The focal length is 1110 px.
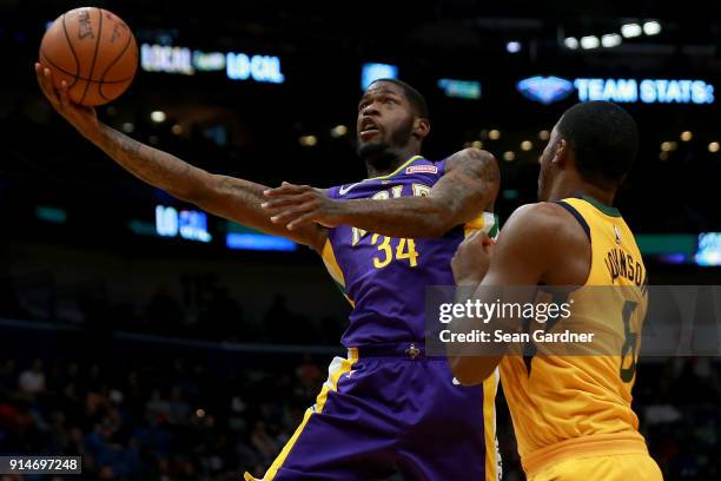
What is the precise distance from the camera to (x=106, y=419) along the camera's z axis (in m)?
14.2

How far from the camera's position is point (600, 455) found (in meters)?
3.33

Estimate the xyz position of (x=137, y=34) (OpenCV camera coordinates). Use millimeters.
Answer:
(-3538, -3258, 17641)

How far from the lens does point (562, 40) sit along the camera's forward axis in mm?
22312

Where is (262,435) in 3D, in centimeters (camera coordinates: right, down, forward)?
(-139, 276, 1575)

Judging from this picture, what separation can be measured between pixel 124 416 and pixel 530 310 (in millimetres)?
12560

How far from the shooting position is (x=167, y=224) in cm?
1975

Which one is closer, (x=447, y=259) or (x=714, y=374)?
(x=447, y=259)

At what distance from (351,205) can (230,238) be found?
56.8 ft

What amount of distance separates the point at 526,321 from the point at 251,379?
637 inches

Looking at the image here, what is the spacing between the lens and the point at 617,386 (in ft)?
11.4

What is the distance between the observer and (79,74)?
15.1ft

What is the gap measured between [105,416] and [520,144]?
11318 mm

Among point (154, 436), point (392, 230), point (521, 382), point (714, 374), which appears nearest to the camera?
point (521, 382)

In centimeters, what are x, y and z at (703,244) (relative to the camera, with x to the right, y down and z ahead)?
(674, 8, 2186)

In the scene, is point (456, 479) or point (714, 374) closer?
point (456, 479)

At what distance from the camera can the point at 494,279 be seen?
3.35 m

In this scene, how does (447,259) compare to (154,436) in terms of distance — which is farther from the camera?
(154,436)

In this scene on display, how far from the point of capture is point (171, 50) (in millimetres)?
18188

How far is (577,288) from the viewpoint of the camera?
3402mm

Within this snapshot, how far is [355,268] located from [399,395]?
64 cm

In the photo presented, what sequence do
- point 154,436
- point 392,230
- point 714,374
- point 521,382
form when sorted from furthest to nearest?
point 714,374, point 154,436, point 392,230, point 521,382

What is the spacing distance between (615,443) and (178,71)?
15865 millimetres
